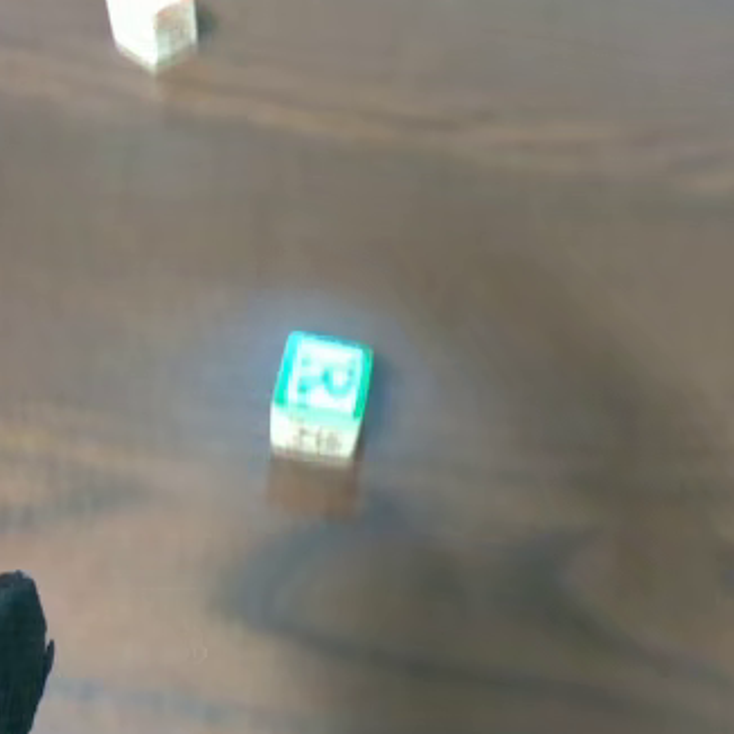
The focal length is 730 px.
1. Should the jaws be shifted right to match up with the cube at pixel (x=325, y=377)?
No
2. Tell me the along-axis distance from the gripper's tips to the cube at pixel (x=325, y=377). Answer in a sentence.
The cube at pixel (x=325, y=377) lies ahead of the gripper tips, along the gripper axis, by 0.150 m.
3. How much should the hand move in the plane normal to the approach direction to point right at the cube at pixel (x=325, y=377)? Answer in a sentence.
The gripper should go 0.021 m to the left and 0.037 m down.
